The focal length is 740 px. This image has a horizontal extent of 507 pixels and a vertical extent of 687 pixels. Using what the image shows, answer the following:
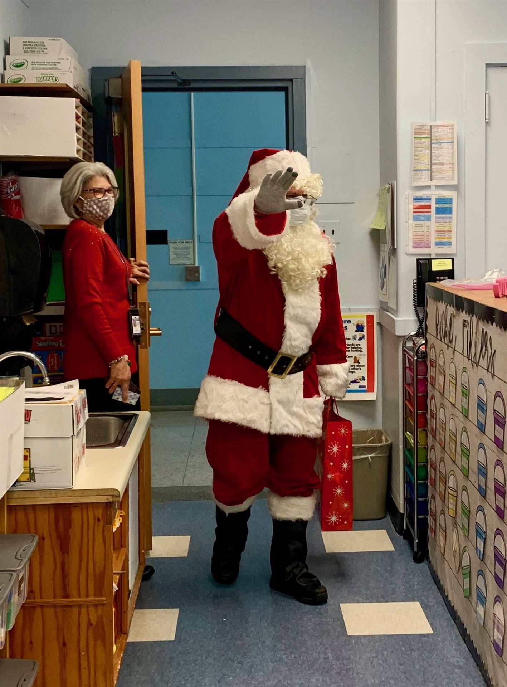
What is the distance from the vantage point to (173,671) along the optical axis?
6.84ft

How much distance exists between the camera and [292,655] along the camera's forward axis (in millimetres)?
2150

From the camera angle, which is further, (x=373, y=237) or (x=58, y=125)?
(x=373, y=237)

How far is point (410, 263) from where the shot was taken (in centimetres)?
294

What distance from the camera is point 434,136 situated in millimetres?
2867

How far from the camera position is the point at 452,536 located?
7.59ft

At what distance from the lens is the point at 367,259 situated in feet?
11.1

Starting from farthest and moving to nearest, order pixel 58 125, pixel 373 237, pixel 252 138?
pixel 252 138
pixel 373 237
pixel 58 125

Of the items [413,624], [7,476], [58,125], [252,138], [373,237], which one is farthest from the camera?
[252,138]

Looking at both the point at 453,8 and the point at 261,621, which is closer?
the point at 261,621

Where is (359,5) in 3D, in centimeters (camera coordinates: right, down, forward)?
(47, -150, 327)

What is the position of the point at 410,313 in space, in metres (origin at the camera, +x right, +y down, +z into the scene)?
(0.63, -0.12, 2.94)

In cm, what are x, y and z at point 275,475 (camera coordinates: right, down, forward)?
(7, 45, 253)

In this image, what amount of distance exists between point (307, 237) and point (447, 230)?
782mm

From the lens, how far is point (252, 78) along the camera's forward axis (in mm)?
3301

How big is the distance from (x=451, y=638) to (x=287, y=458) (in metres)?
0.75

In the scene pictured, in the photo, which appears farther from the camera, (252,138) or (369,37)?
(252,138)

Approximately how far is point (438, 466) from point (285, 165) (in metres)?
1.13

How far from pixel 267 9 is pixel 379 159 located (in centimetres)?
83

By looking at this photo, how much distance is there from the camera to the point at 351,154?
3.31 meters

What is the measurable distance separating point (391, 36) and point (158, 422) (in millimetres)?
2847

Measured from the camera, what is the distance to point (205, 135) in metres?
4.92

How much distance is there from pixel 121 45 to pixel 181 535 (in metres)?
2.16
